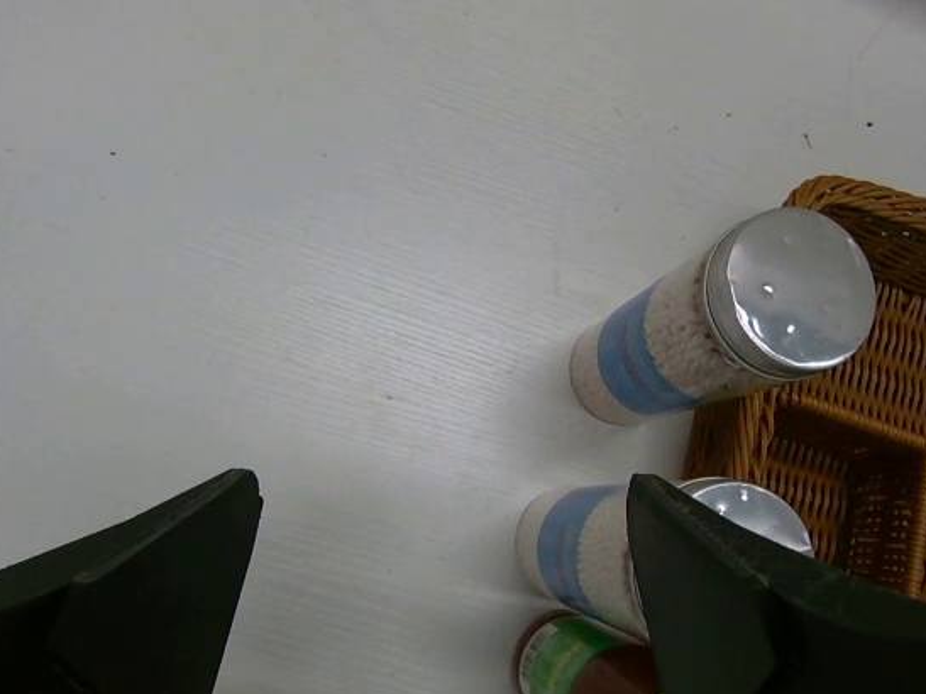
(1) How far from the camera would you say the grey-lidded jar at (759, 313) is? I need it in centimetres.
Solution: 21.5 centimetres.
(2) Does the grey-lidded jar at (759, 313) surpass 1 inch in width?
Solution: Yes.
